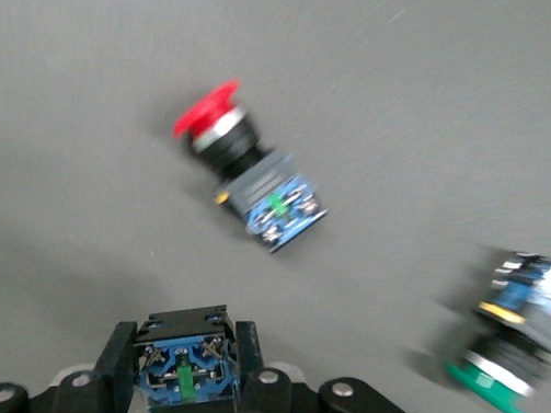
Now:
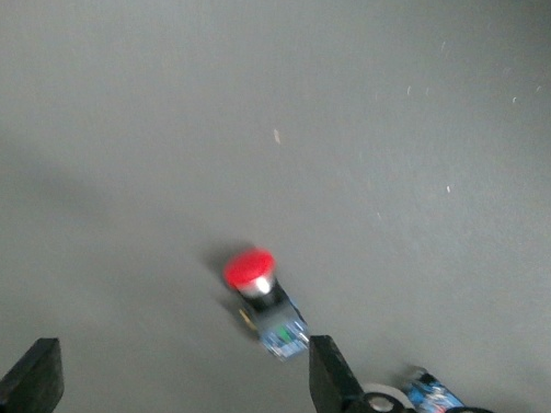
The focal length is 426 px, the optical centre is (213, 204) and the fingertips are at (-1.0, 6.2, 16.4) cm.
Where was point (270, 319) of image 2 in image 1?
[252, 186]
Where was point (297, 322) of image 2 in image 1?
[294, 182]
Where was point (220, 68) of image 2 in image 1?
out of view
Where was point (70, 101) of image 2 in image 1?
out of view
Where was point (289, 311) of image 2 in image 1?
[279, 167]
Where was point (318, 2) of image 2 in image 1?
out of view
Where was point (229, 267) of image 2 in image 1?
[181, 122]
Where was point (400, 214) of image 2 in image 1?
[427, 10]
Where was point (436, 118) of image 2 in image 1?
out of view
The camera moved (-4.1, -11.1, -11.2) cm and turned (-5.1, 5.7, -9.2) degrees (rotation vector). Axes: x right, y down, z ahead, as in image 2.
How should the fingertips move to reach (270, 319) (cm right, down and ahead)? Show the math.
Same point in image 1: (252, 186)
Lens distortion: small
Without the rotation = (252, 186) rotated by (5.1, -5.7, 9.2) degrees = (215, 151)
Parallax in y = 151 - 319 = -168 px
Pixels from centre = 151 - 204 = -53 px
Depth = (focal length × move down - pixels from centre × move ahead) / parallax = (426 × (-11.1) - (-53) × (-11.2)) / (-168) = (-4728.6 - 593.6) / (-168) = -5322.2 / (-168) = 31.7 cm
Right of the camera = (x - centre x) × depth / focal length = (270 - 213) × 31.7 / 426 = 4.2 cm
Down from the camera = (y - centre y) × depth / focal length = (319 - 204) × 31.7 / 426 = 8.6 cm
Offset = (right, down, depth) - fingertips = (4.2, 8.6, 31.7) - (-1.0, 6.2, 16.4) = (5.2, 2.4, 15.3) cm
Between the fingers? no
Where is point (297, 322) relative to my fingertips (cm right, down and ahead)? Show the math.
Same point in image 1: (294, 182)
Lens distortion: small
Without the rotation = (294, 182) rotated by (5.1, -5.7, 9.2) degrees = (257, 154)
Parallax in y = 154 - 322 = -168 px
Pixels from centre = 154 - 204 = -50 px
Depth = (focal length × move down - pixels from centre × move ahead) / parallax = (426 × (-11.1) - (-50) × (-11.2)) / (-168) = (-4728.6 - 560) / (-168) = -5288.6 / (-168) = 31.5 cm
Right of the camera = (x - centre x) × depth / focal length = (297 - 213) × 31.5 / 426 = 6.2 cm
Down from the camera = (y - centre y) × depth / focal length = (322 - 204) × 31.5 / 426 = 8.7 cm
Offset = (right, down, depth) - fingertips = (6.2, 8.7, 31.5) - (-1.0, 6.2, 16.4) = (7.2, 2.5, 15.1) cm
Between the fingers? no
